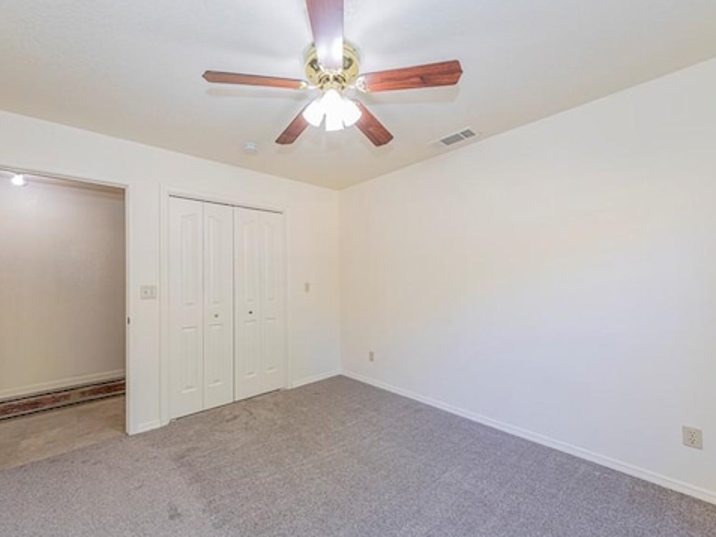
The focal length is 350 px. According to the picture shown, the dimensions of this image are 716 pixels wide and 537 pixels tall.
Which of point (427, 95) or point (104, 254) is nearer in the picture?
point (427, 95)

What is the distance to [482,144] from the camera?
9.95 feet

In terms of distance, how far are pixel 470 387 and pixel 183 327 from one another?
2.61 meters

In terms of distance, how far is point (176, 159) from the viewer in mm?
2952

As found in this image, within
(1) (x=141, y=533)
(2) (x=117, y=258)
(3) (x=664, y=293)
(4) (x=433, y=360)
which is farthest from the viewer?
(2) (x=117, y=258)

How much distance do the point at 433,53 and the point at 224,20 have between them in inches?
40.4

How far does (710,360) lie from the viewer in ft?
6.81

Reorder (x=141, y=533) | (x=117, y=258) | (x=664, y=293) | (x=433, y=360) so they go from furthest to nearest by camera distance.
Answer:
(x=117, y=258), (x=433, y=360), (x=664, y=293), (x=141, y=533)

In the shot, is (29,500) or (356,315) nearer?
(29,500)

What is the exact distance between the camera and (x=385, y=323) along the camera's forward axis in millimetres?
3845

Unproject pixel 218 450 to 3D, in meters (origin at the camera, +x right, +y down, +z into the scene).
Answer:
(-1.03, 1.32, 2.41)

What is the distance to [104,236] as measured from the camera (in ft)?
12.9

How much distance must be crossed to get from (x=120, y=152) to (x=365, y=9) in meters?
2.28

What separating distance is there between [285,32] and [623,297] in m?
2.50

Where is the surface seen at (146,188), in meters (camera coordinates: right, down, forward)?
(-1.80, -0.68, 2.78)

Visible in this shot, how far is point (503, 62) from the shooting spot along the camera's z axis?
1940mm

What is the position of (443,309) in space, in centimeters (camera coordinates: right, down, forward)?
(77, 39, 332)

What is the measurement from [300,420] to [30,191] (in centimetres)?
376

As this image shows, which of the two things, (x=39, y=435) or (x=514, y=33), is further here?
(x=39, y=435)

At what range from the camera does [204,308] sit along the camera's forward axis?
3.16 metres

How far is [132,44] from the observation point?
160cm

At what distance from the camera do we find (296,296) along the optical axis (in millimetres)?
3906

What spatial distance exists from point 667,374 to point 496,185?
1667 millimetres
